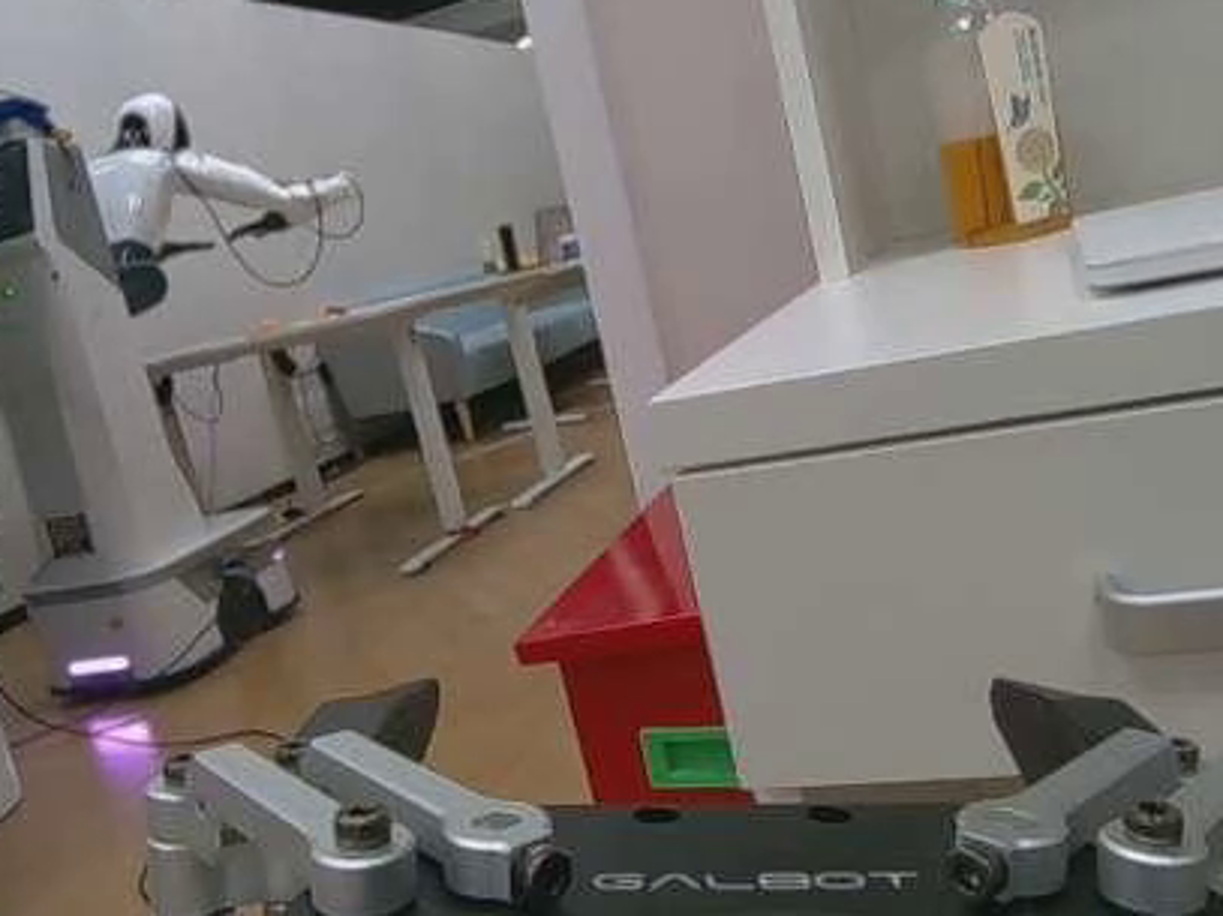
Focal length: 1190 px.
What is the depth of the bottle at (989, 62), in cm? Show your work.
True span ~ 6.3 cm
Endpoints: (929, 72), (1045, 54)
Span in the image = sqrt((1045 - 929)**2 + (72 - 54)**2) = 117 px
Distance = focal length * true span / span in the image = 1190 * 6.3 / 117 = 64.1 cm
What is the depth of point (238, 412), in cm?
439.8
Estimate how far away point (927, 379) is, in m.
0.369
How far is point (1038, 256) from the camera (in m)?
0.583
